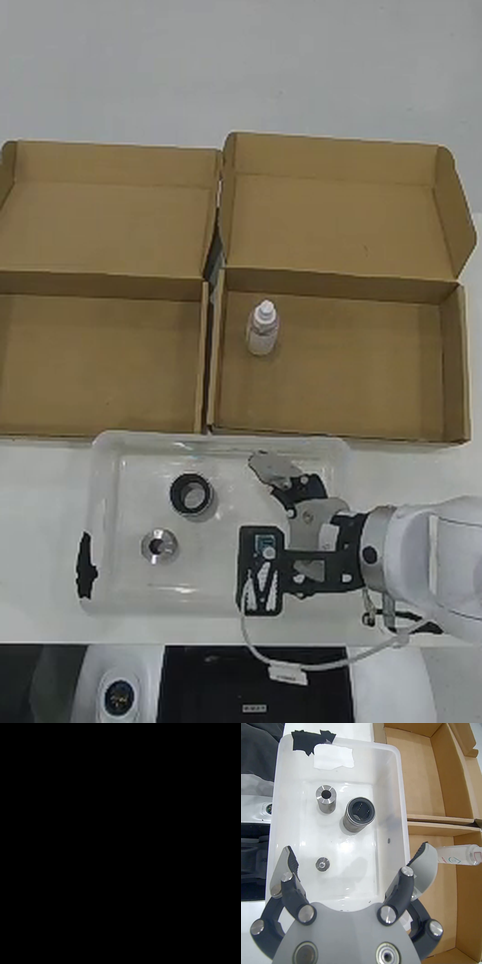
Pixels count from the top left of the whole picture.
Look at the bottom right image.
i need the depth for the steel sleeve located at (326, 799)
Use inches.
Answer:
Roughly 7.6 inches
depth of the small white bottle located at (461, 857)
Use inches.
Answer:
Roughly 8.4 inches
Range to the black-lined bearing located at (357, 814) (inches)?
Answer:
Roughly 9.2 inches
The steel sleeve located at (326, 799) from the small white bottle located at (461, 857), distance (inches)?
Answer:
Roughly 11.1 inches
